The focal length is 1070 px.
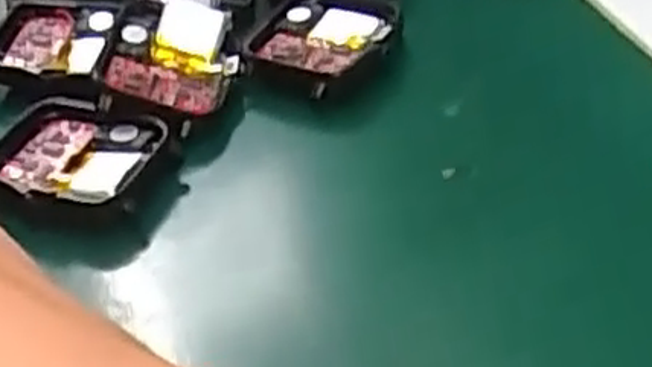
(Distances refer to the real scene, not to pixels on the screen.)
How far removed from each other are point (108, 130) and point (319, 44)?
66mm

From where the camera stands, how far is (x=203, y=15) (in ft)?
1.020

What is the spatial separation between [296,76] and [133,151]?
51 mm

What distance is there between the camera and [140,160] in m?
0.272

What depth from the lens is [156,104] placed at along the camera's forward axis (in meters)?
0.286

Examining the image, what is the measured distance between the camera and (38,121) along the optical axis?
0.288 metres

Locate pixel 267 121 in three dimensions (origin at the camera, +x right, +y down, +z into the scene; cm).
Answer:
(-1.6, -1.7, 28.8)

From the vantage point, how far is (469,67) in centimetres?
31.2

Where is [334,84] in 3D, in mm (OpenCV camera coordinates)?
(2, -27, 293)

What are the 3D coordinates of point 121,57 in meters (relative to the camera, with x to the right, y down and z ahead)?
(-0.057, -0.035, 0.296)

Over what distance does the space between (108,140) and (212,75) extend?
0.128ft

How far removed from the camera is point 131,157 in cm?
27.4

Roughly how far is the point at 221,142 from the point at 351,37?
5.2 cm

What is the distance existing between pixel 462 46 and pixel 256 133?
0.074 m

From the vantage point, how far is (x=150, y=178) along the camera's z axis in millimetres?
265

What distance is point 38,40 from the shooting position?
32.0cm

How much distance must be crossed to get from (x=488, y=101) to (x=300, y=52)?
0.180ft

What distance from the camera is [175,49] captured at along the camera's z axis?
30.5cm
